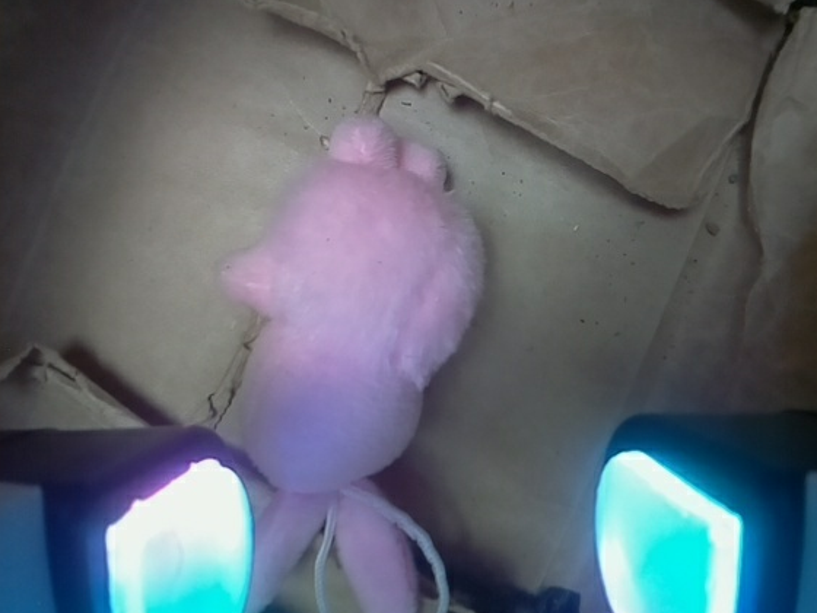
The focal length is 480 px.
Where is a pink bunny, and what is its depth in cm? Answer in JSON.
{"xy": [364, 273], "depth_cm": 8.2}
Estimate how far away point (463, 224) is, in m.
0.09
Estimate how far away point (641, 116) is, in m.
0.11
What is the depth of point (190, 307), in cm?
12.0
